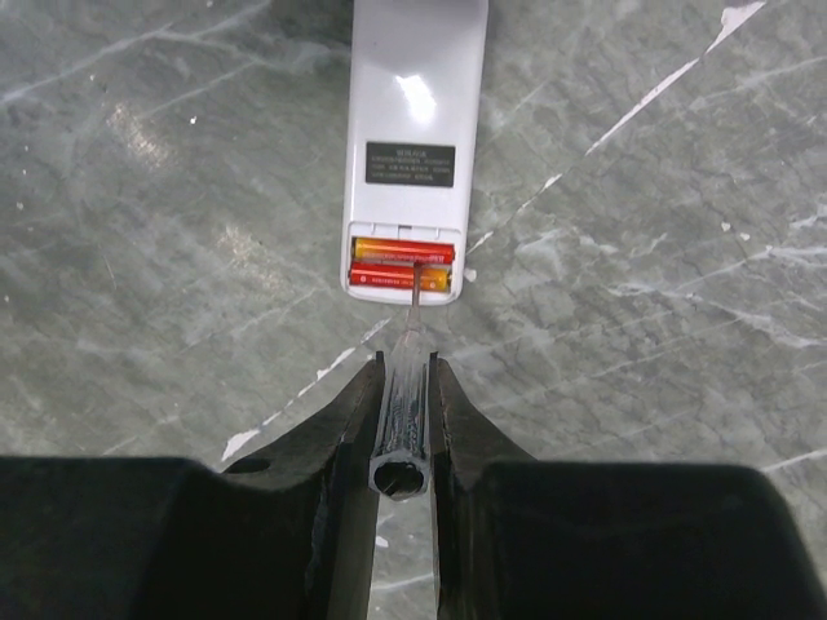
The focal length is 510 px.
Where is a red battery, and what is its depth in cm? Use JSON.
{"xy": [368, 251], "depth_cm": 21.9}
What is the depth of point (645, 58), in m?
0.22
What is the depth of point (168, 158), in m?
0.23
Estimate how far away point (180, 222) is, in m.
0.23
